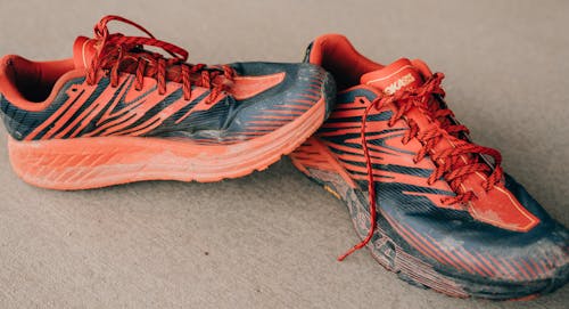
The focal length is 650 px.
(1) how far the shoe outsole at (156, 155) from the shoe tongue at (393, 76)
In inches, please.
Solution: 8.9
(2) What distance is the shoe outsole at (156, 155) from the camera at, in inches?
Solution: 23.6
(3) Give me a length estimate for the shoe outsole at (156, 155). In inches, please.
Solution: 11.0
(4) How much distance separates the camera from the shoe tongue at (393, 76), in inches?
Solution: 22.1
